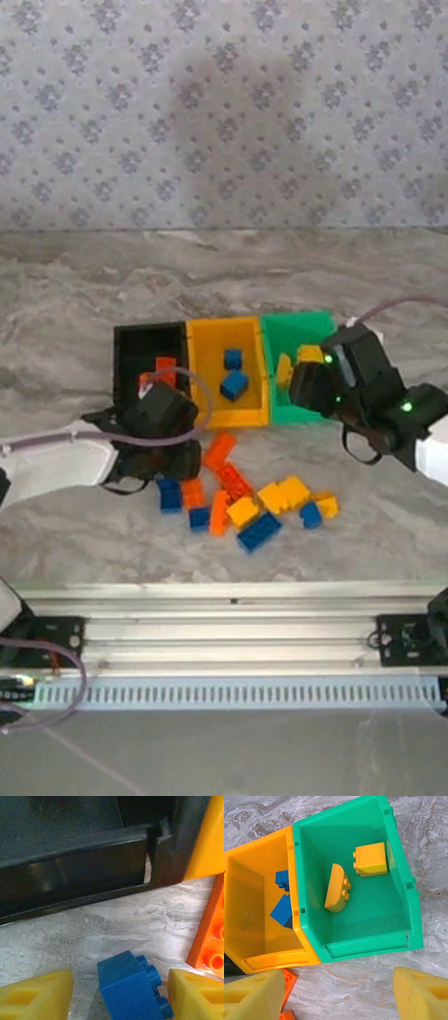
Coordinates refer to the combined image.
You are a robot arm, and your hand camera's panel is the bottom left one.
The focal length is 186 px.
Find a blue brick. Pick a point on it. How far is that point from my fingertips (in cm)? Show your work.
Where the fingertips would meet: pixel (120, 979), depth ~ 9.3 cm
Blue brick: pixel (129, 989), depth ~ 7.4 cm
Forward = object depth - fingertip depth = 7.4 - 9.3 = -1.9 cm
Right of the fingertips ~ 0.4 cm
Down from the fingertips ~ -0.3 cm
Straight-line distance = sqrt(forward**2 + right**2 + down**2) = sqrt((-1.9)**2 + 0.4**2 + (-0.3)**2) = 2.0 cm
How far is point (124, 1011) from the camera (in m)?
0.074
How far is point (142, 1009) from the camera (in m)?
0.074
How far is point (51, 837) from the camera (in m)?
0.093
